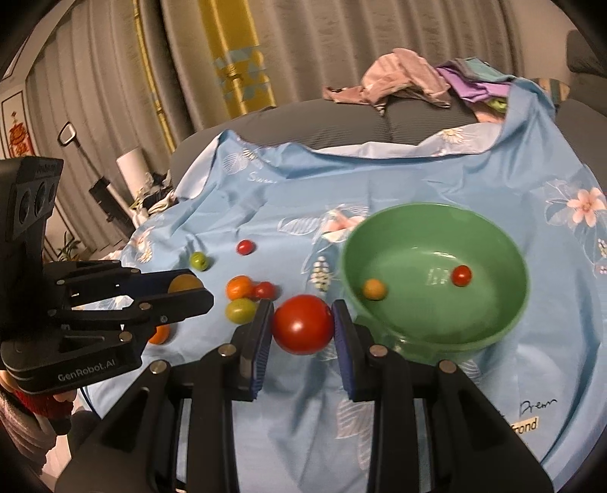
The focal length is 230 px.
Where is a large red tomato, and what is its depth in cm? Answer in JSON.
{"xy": [302, 324], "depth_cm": 10.3}
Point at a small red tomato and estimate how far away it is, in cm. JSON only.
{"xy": [461, 274], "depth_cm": 23.7}
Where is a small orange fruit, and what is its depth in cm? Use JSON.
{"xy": [373, 289], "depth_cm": 25.6}
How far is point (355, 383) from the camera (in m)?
0.07
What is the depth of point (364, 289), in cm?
26.1
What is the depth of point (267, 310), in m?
0.11
